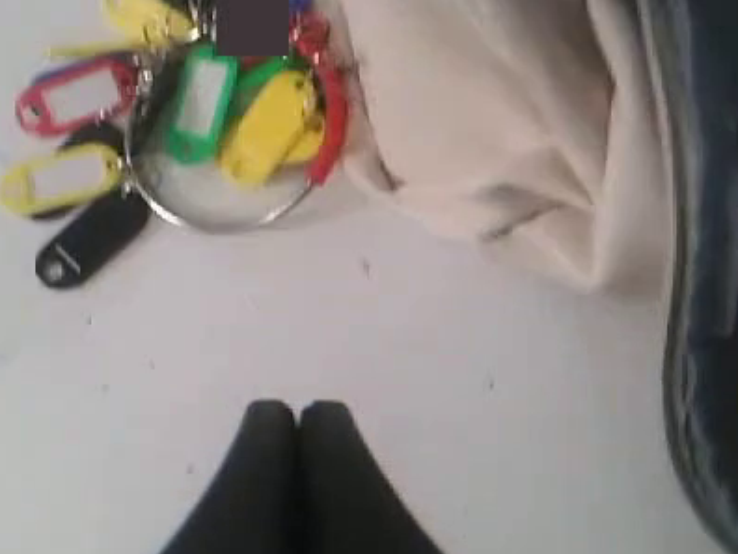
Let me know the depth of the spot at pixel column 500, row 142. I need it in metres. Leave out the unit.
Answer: 0.284
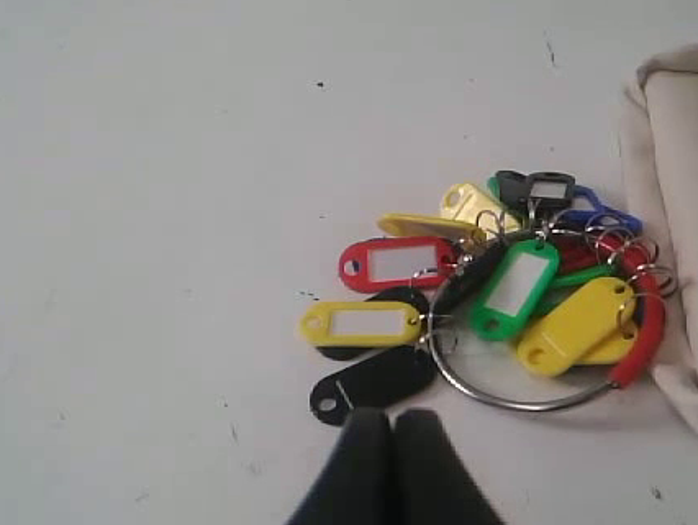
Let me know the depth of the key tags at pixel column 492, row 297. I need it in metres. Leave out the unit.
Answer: 0.295
